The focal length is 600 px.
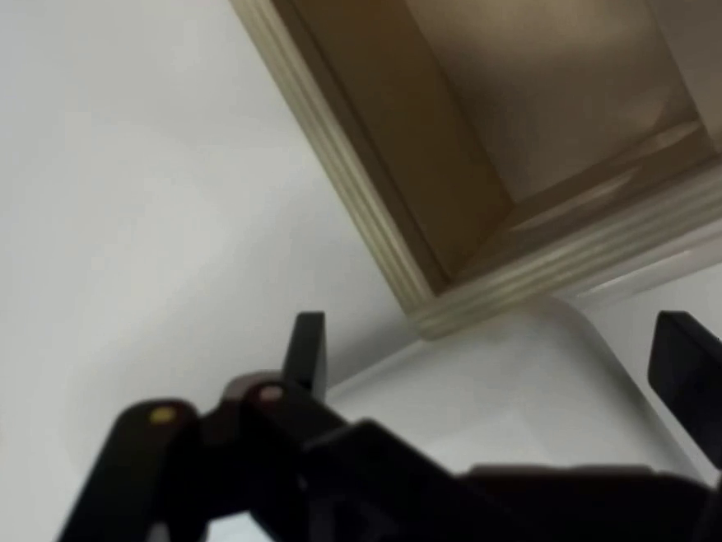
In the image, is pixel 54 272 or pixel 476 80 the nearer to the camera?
pixel 476 80

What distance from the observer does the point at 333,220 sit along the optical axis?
298 mm

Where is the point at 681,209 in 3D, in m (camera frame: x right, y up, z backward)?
(0.065, 0.012, -0.121)

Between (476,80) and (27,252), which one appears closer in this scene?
(476,80)

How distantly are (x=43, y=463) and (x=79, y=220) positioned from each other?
19.6 centimetres

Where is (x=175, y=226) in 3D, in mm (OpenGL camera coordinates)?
(-102, 24, -334)

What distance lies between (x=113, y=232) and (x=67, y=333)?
85 millimetres

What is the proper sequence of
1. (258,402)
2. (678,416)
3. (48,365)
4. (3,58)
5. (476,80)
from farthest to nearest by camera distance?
(48,365) > (3,58) > (476,80) > (678,416) > (258,402)

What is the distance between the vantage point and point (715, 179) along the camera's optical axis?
11.8 centimetres

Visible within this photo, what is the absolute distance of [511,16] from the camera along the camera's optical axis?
0.783 ft

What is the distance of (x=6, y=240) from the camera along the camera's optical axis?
0.39 meters

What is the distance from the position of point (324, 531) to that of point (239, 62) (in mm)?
246

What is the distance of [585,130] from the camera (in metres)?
0.24

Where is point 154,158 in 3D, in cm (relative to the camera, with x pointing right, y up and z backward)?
(-11.1, 6.1, -32.7)

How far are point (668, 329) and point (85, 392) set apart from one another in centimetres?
36.6

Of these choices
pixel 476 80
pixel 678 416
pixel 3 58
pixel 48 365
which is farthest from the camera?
pixel 48 365

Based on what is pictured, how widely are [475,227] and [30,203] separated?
0.30 m

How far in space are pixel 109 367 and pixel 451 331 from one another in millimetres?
302

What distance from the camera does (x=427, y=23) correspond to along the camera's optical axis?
25.2cm

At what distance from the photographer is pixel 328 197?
0.29 m

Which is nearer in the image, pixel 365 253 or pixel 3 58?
pixel 365 253

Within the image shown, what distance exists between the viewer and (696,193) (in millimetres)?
119

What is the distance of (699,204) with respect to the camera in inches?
4.71
